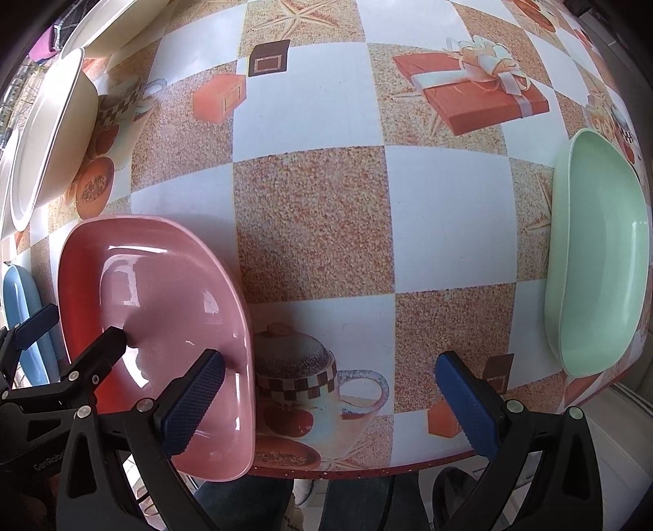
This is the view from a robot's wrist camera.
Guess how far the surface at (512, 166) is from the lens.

Approximately 8.6 cm.

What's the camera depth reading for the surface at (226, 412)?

Somewhere near 10.8 cm.

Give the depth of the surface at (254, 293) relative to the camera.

The surface at (254, 293) sits about 10.0 cm away.

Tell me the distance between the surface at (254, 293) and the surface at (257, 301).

The distance is about 0.4 cm.

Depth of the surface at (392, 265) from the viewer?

I'd say 9.6 cm.

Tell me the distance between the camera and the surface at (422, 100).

Roughly 8.3 cm.

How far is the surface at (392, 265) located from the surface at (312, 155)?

I get 5.4 cm.

